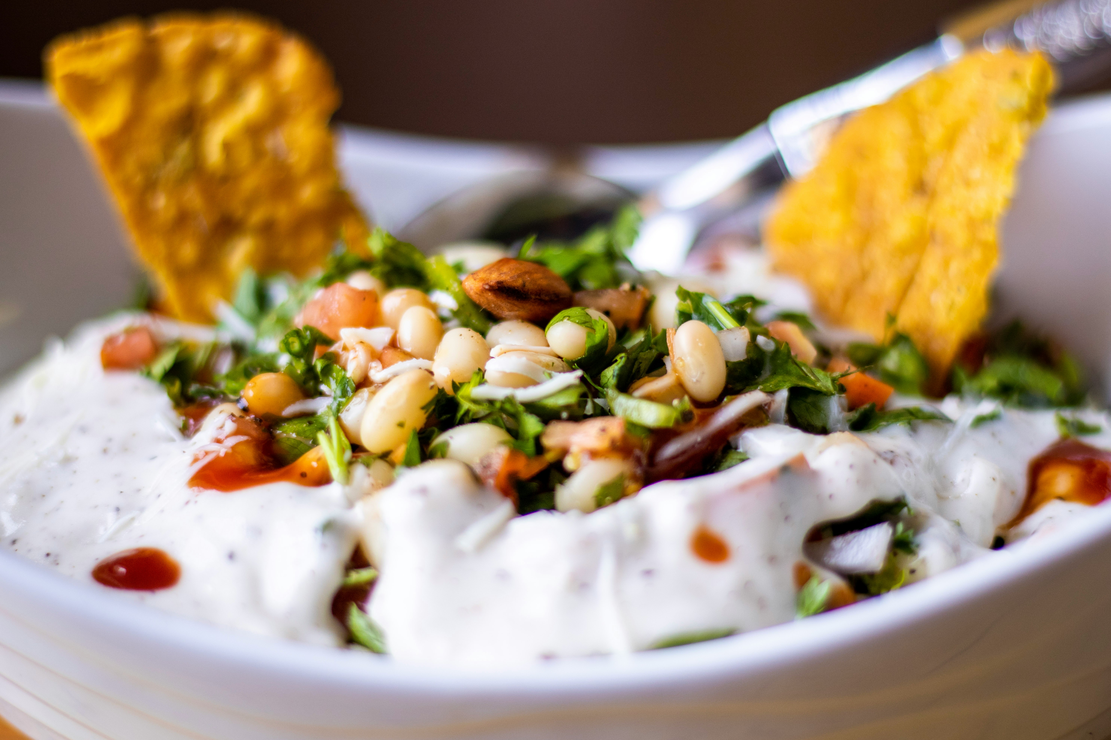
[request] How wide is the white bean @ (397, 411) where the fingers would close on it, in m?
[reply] 0.007 m.
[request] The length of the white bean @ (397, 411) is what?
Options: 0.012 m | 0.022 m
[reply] 0.012 m
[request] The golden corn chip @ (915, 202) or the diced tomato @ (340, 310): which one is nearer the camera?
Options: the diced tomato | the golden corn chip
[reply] the diced tomato
